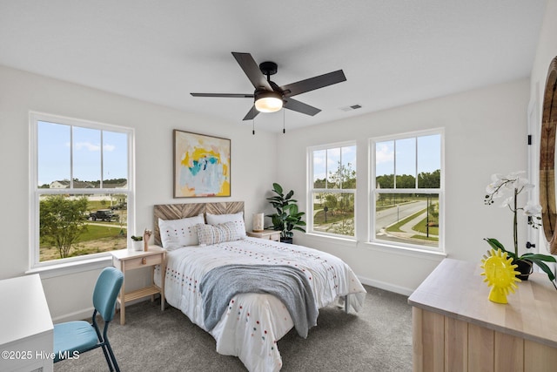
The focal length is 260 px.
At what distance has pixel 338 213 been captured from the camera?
4.53 meters

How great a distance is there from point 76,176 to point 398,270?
14.1 feet

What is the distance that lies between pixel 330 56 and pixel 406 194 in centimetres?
236

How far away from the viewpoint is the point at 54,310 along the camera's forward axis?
9.00 feet

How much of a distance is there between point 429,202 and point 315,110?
2108mm

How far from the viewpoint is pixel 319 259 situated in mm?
2850

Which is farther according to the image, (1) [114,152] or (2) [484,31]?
(1) [114,152]

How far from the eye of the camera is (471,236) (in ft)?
10.1

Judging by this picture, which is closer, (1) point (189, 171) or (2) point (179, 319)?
(2) point (179, 319)

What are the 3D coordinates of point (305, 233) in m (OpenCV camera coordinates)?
(0.52, 0.90, 4.85)

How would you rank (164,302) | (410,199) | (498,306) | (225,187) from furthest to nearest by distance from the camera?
(225,187)
(410,199)
(164,302)
(498,306)

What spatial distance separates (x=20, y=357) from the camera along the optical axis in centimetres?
114

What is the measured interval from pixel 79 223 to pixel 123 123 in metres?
1.32

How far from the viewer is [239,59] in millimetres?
1774

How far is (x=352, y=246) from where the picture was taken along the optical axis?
4.17m

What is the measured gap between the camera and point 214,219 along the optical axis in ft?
13.1

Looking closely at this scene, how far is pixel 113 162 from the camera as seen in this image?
3.28 meters

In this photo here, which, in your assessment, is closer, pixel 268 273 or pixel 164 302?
pixel 268 273

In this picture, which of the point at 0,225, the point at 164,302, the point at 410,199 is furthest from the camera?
the point at 410,199

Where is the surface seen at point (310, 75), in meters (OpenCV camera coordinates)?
(0.33, -1.14, 2.64)

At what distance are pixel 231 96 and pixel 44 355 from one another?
210 cm

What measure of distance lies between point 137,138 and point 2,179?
52.7 inches

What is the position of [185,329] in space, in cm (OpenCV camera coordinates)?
(-96, 149, 268)
